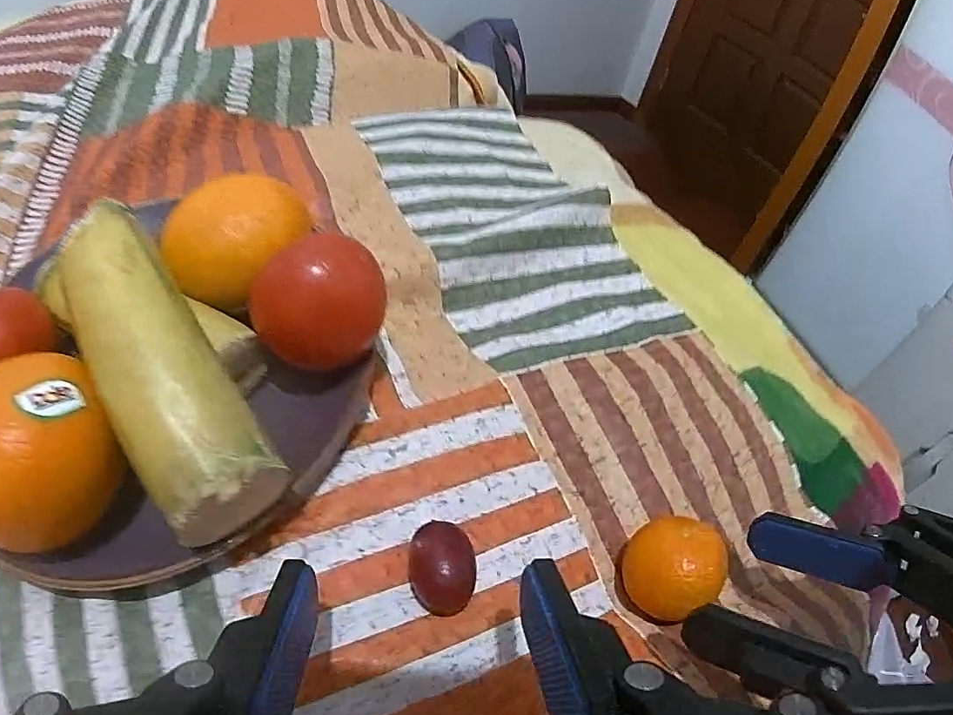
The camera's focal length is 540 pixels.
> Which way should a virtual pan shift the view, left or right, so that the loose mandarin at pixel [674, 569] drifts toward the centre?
right
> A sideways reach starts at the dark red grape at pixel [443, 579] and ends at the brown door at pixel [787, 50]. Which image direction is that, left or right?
right
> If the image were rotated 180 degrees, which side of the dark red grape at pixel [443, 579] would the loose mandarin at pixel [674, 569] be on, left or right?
left
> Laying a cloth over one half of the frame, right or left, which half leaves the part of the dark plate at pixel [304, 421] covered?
left
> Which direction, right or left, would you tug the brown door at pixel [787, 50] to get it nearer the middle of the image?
left
